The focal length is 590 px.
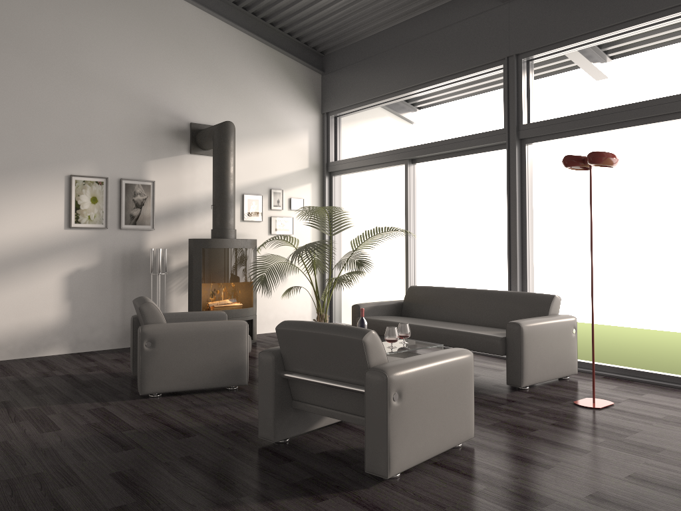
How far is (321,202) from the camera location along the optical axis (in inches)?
333

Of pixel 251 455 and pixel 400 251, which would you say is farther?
pixel 400 251

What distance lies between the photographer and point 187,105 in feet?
23.8

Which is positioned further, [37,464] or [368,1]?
[368,1]

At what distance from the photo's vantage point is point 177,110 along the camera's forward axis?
7160 mm

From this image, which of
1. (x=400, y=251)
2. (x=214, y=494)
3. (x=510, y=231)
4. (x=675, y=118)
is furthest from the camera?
(x=400, y=251)

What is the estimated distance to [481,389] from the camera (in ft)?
15.3

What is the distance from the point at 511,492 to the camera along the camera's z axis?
269 cm

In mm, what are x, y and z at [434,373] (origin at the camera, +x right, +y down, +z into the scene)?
(487, 729, 3050)

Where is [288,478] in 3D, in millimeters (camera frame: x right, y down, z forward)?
(-253, 1191, 2855)

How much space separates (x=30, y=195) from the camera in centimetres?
614

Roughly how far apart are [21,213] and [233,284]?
2351mm

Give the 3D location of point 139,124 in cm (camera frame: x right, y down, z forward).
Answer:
(-234, -126, 686)

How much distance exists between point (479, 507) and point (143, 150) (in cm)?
565

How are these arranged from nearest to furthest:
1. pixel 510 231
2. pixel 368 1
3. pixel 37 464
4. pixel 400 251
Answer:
pixel 37 464 < pixel 510 231 < pixel 368 1 < pixel 400 251

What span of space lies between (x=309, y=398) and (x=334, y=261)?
5.14 m

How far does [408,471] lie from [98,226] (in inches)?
191

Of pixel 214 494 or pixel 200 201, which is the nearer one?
pixel 214 494

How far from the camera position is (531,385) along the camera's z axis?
15.7 feet

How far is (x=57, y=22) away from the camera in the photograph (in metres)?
6.34

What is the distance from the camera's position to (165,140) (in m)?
7.06

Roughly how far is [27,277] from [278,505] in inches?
184

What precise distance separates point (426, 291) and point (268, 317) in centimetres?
251
